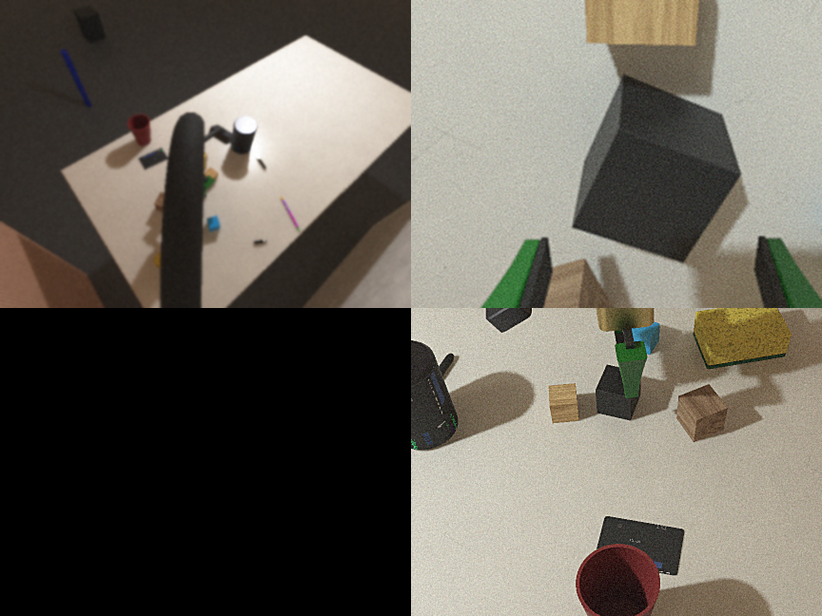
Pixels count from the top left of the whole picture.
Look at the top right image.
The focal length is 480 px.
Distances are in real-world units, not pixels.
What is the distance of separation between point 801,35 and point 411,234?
187 millimetres

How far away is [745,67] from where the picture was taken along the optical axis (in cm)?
17.5

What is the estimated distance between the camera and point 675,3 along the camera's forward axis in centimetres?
13.2

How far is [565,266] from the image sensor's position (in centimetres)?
23.0

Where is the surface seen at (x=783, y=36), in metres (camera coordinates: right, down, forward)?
(0.061, -0.043, 0.168)

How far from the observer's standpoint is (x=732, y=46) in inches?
6.71

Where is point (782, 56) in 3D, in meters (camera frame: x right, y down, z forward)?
(0.062, -0.036, 0.172)

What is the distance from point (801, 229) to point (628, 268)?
0.275 feet

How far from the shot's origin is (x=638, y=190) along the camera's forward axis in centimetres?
15.4

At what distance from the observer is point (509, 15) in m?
0.17

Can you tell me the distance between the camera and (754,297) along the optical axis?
24.0 cm

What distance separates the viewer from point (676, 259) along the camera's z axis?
170 mm
